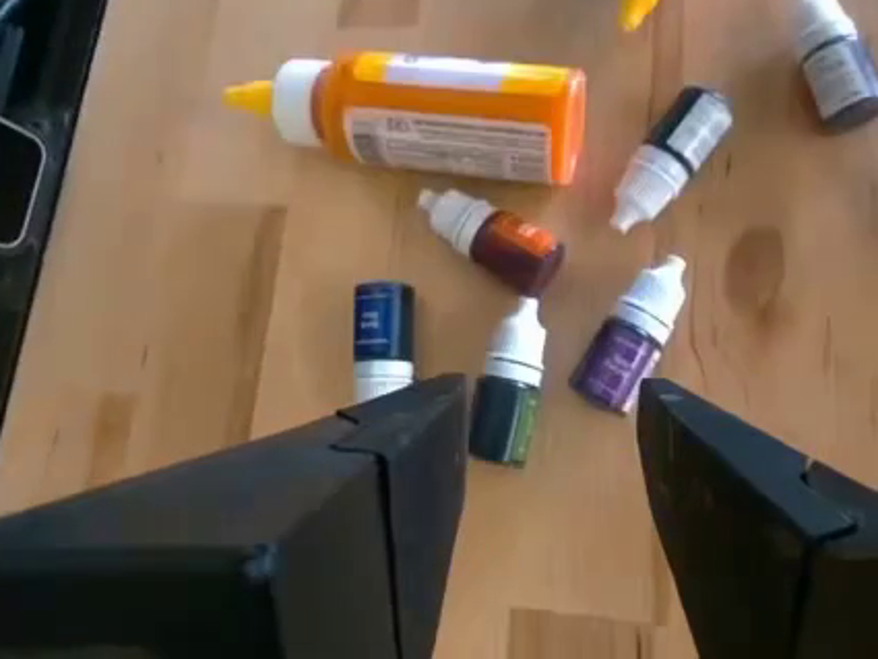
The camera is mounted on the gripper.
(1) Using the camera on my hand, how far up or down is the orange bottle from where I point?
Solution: 35mm up
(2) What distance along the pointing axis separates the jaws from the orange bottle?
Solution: around 107mm
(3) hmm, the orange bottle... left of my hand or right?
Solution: left
